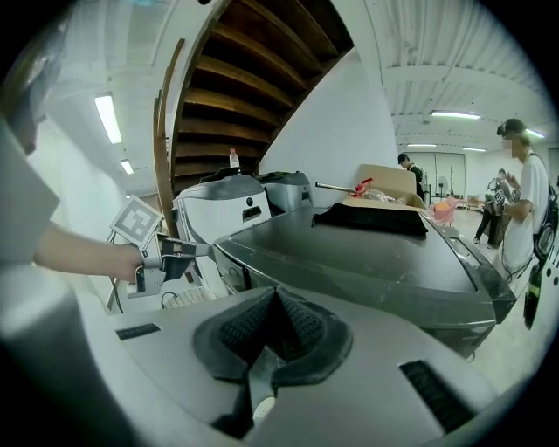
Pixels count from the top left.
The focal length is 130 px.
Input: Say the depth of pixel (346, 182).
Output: 133.0 cm
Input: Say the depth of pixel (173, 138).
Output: 84.9 cm
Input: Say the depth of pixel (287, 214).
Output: 61.7 cm
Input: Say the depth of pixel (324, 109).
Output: 114.5 cm
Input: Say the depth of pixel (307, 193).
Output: 129.9 cm
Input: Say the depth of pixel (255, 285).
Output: 22.4 cm
